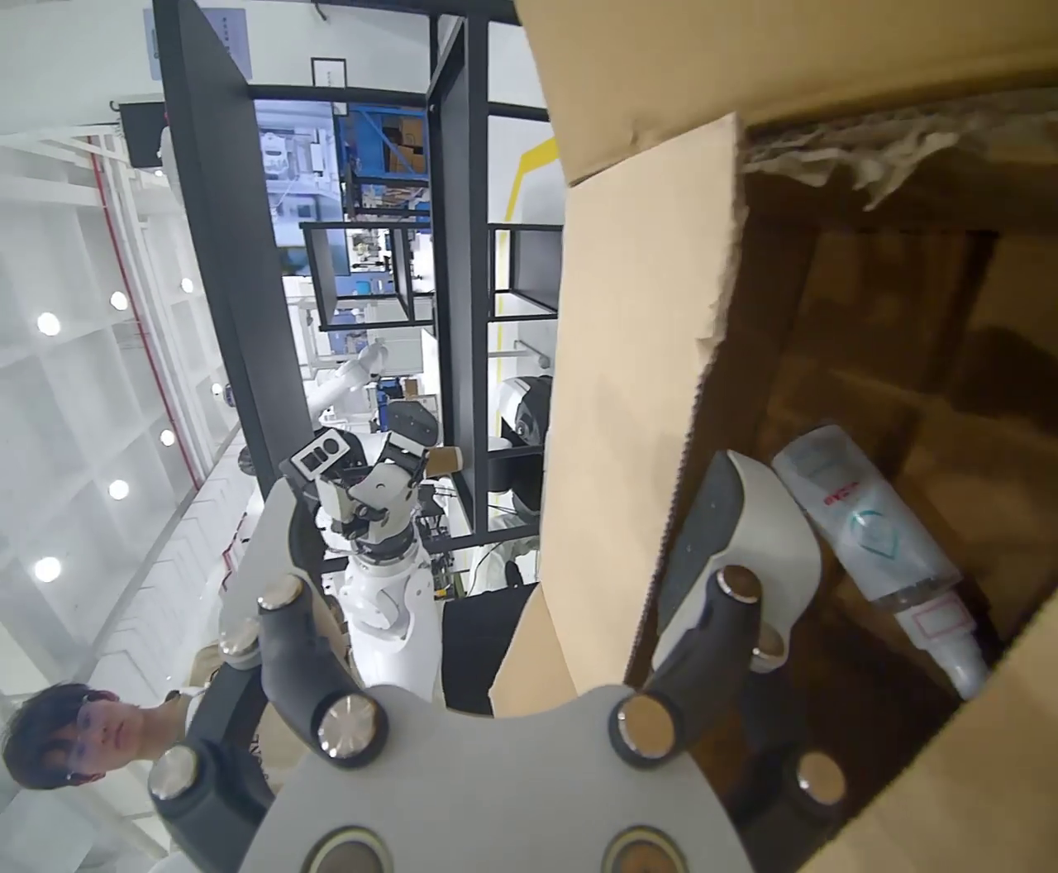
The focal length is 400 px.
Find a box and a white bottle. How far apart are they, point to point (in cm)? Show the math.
Box: at (883, 298), depth ≈ 18.2 cm
White bottle: at (879, 541), depth ≈ 17.0 cm
Gap in the image plane ≈ 11.6 cm
Depth gap = 18.2 - 17.0 = 1.2 cm
Total distance = √(gap in the image plane² + depth gap²) = √(11.6² + 1.2²) = 11.7 cm
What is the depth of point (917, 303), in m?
0.169
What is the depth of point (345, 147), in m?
2.359
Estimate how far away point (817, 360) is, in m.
0.218
